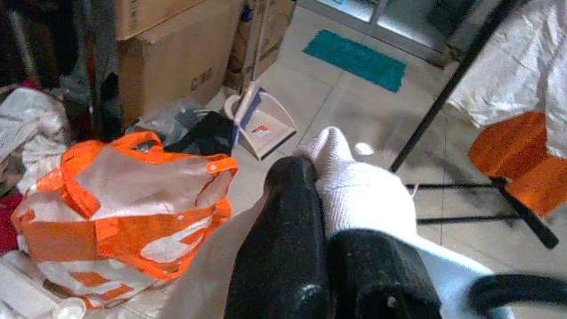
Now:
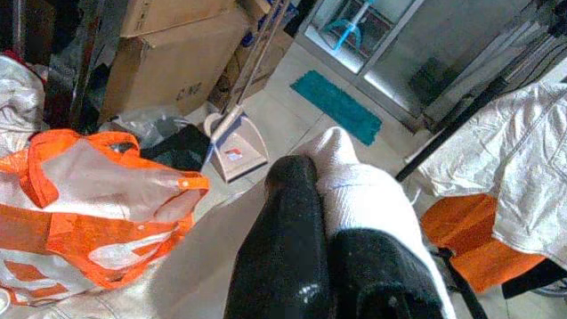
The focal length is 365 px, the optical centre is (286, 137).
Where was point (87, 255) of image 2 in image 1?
[139, 253]
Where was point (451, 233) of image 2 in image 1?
[502, 159]
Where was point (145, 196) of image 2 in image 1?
[183, 188]
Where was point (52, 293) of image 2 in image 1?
[119, 294]
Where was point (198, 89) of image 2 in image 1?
[210, 75]
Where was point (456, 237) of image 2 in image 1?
[508, 163]
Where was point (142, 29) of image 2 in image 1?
[137, 28]
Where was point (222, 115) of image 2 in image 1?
[240, 95]
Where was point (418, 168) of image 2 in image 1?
[451, 103]
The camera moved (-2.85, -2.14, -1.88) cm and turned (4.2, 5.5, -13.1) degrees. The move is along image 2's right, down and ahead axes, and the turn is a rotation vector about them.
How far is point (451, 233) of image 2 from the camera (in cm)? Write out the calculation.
Match in image 1: (502, 159)
Lens distortion: small
Corrected for the turn = (502, 159) rotated by (-4.2, -5.5, 13.1) degrees = (447, 227)
Parallax in y = 227 - 233 = -6 px, too small to triangulate
Depth by eye ~ 124.0 cm
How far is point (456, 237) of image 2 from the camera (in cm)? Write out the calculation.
Match in image 1: (508, 163)
Lens distortion: small
Corrected for the turn = (508, 163) rotated by (-4.2, -5.5, 13.1) degrees = (451, 232)
Parallax in x = 451 - 456 = -5 px, too small to triangulate
Depth by eye ~ 124.7 cm
